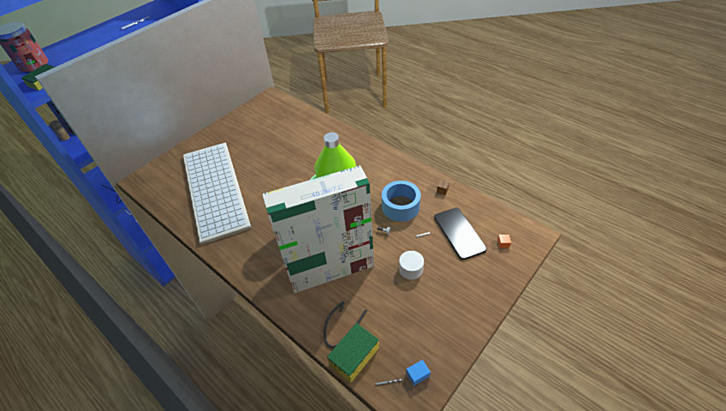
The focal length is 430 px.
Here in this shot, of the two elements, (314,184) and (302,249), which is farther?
(302,249)

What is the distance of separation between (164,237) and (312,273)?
78.5cm

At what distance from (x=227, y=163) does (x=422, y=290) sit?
26.81 inches

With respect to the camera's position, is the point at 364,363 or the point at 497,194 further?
the point at 497,194

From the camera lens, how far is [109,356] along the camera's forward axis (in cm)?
182.7

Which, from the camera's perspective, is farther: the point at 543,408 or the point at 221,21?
the point at 543,408

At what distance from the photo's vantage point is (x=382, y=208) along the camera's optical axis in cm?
114.6

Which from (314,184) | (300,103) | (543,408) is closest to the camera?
(314,184)

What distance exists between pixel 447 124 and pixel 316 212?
2.056 metres

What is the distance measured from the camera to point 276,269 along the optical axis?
3.412 ft

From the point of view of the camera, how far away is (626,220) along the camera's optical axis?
7.090 feet

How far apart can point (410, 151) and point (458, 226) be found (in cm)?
153.1

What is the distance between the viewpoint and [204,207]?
115.9cm

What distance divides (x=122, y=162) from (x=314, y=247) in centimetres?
71.7

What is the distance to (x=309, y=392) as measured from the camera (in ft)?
5.549

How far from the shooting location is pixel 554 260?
79.86 inches

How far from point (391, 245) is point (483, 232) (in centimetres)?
23.1

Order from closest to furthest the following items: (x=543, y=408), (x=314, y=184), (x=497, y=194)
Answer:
(x=314, y=184) → (x=543, y=408) → (x=497, y=194)

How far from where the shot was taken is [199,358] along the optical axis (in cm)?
180.3

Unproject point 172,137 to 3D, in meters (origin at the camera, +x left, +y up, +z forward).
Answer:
(0.586, 0.209, 1.336)

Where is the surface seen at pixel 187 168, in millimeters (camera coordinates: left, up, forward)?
(511, 109, 1268)

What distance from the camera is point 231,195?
3.886 ft

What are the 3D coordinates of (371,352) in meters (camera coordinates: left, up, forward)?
(-0.018, -0.295, 0.872)
